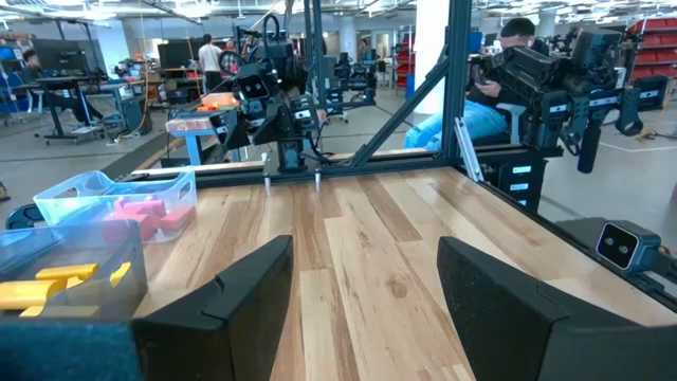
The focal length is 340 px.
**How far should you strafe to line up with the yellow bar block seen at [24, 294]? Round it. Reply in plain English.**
Approximately 14 inches left.

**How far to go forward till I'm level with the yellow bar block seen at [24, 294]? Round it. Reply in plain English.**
Roughly 8 inches.

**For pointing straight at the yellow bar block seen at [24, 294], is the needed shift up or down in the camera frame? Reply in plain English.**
Should be down.

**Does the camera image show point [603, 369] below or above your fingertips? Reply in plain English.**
Point [603, 369] appears below the fingertips in the camera image.

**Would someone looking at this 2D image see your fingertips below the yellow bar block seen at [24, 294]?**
No.

